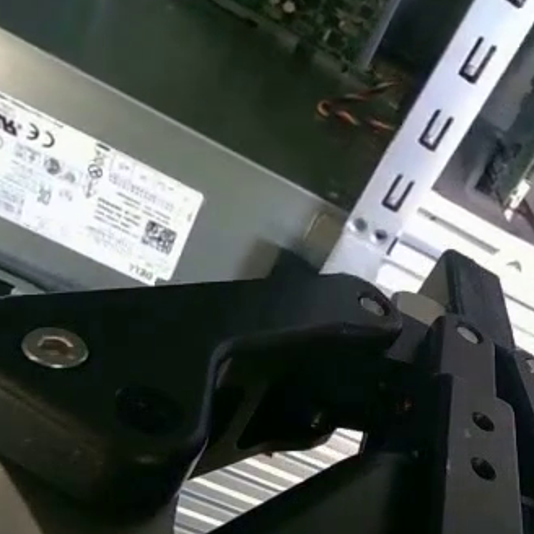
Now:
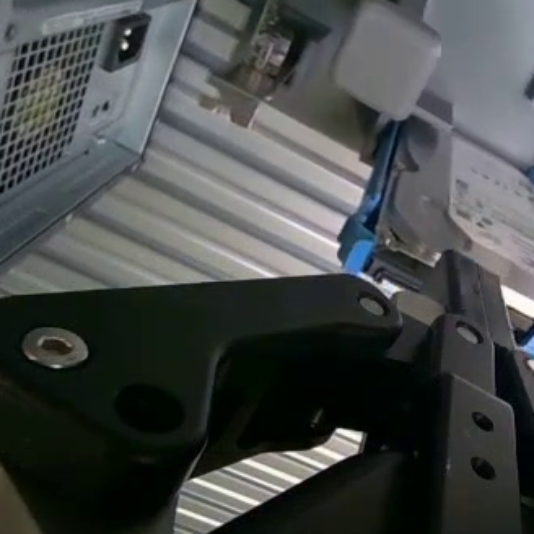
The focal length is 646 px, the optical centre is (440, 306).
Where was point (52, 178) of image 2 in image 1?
hidden
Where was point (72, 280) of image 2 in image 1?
hidden
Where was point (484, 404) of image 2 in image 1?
on the gripper
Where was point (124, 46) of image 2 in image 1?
hidden
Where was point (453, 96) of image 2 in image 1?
out of view
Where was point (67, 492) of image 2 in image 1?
on the gripper
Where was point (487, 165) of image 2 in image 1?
out of view
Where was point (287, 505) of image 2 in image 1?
on the gripper
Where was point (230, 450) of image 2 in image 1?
on the gripper
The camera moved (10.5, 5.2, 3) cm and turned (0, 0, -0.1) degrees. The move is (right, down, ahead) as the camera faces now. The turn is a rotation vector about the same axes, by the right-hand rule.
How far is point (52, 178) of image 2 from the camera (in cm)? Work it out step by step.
In image 1: hidden, so can't triangulate
Estimated depth: about 28.8 cm
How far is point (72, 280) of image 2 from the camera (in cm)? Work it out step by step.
In image 1: hidden, so can't triangulate
Estimated depth: about 40.3 cm
